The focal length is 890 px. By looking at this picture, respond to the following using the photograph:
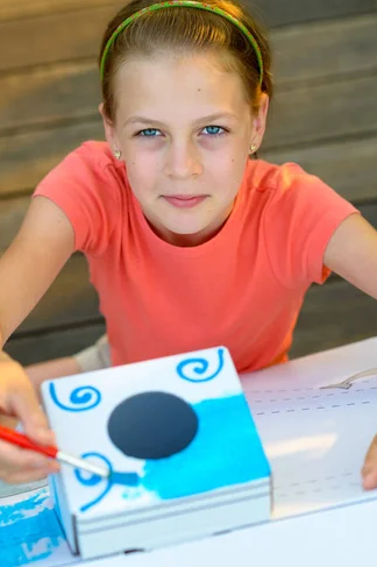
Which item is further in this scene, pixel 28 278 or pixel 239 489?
pixel 28 278

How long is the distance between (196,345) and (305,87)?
905mm

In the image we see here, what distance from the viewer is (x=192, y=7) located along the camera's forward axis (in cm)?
105

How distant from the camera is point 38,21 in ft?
6.84

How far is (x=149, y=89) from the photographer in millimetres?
1000

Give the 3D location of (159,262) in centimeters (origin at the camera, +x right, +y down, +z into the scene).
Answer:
(-4, -3, 122)

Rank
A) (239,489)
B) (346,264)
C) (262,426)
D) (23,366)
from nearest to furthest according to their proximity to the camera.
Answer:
(239,489) < (262,426) < (346,264) < (23,366)

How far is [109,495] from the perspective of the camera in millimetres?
668

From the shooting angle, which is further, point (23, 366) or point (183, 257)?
point (23, 366)

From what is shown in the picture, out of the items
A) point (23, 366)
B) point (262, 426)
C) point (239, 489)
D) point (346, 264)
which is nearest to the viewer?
point (239, 489)

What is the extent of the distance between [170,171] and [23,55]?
1135mm

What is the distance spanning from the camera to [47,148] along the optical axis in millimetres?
1901

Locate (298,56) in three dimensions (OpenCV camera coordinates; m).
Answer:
(0.25, -0.52, 2.03)

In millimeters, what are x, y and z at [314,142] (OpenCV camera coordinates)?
(273, -305, 1924)

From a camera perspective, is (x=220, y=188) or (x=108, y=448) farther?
(x=220, y=188)

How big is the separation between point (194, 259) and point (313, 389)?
0.26 metres

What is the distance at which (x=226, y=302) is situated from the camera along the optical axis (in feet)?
4.13

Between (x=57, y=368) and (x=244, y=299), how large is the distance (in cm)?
42

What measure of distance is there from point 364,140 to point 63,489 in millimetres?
1409

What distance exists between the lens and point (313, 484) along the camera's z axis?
81cm

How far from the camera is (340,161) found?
1899 mm

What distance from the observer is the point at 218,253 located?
120cm

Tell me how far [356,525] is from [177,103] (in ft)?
1.61
